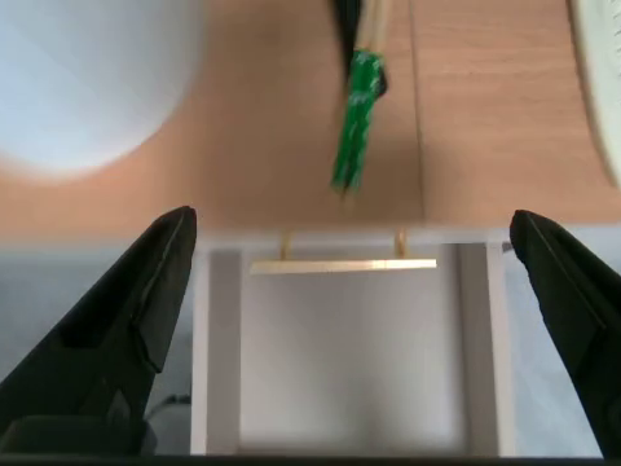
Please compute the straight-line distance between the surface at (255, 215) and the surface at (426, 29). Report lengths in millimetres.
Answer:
They're about 128 mm apart.
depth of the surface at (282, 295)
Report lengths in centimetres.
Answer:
It's 57.3 cm away.
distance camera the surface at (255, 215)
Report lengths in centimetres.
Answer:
Roughly 20.9 cm.
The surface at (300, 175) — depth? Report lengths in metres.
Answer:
Around 0.209 m.
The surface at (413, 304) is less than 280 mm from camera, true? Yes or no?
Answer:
no
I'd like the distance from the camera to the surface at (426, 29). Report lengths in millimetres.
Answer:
I'd say 213 mm.
